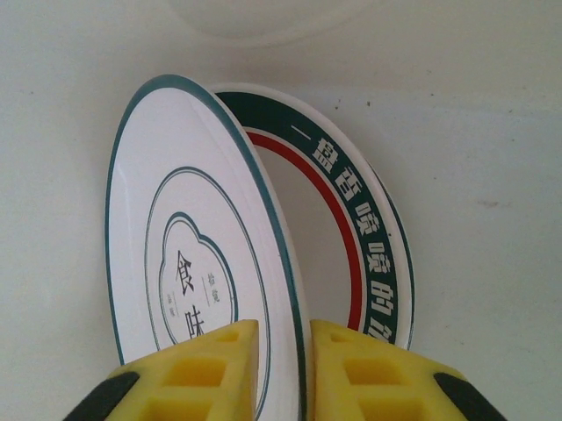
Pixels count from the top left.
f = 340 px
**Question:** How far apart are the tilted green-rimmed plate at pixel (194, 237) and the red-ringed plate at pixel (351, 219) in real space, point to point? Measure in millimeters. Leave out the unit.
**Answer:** 63

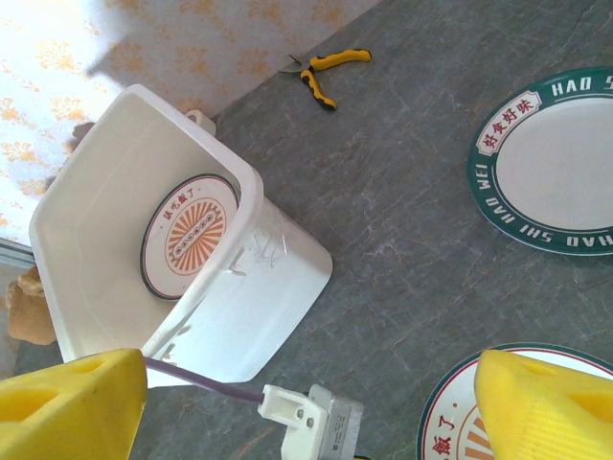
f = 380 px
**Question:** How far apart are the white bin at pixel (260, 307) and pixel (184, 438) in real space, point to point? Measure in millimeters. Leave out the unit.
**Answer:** 232

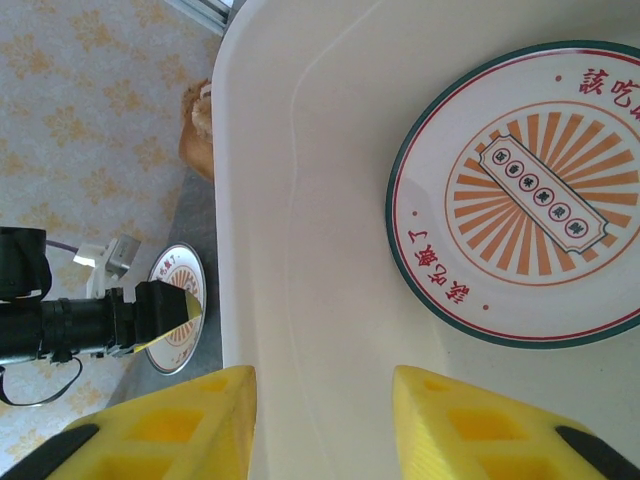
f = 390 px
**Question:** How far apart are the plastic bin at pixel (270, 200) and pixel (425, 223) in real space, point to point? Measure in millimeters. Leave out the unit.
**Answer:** 119

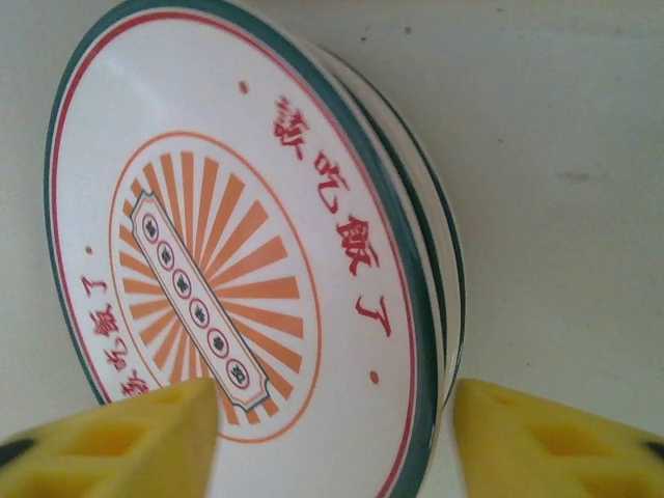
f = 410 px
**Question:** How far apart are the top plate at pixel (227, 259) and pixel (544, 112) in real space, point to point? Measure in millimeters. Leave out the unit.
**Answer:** 101

